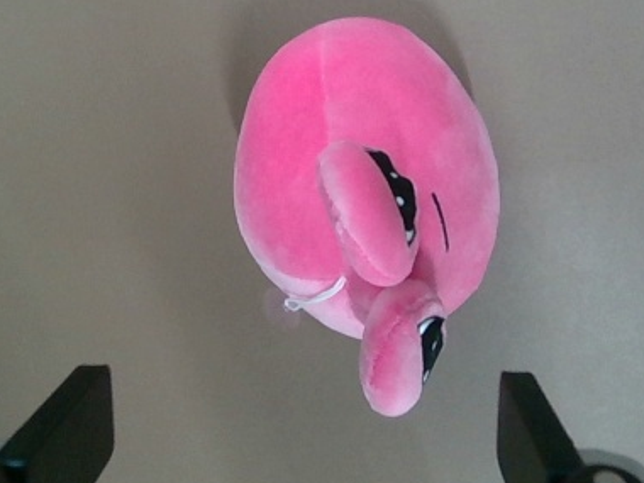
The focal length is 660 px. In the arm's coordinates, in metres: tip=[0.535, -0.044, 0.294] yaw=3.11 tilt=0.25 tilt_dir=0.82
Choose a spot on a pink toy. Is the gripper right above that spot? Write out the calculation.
Pink toy: at (366, 194)
Spot straight below the gripper: (361, 253)
Error right in the image ≈ 0.000 m
Error up in the image ≈ 0.021 m
Image right, in the arm's axes = (cos(yaw), sin(yaw)) = (cos(3.11), sin(3.11)) = (-1.000, 0.032)
Image up, in the arm's axes = (-sin(yaw), cos(yaw)) = (-0.032, -1.000)
Move = error right × image right + error up × image up = 0.000 × (-1.000, 0.032) + 0.021 × (-0.032, -1.000) = (-0.001, -0.021) m
New position = tip + move = (0.535, -0.044) + (-0.001, -0.021) = (0.534, -0.065) m
Distance to move = √((-0.001)² + (-0.021)²) = 0.021 m
Lined up (within 0.02 m)? 0.021 ≥ 0.02, so no
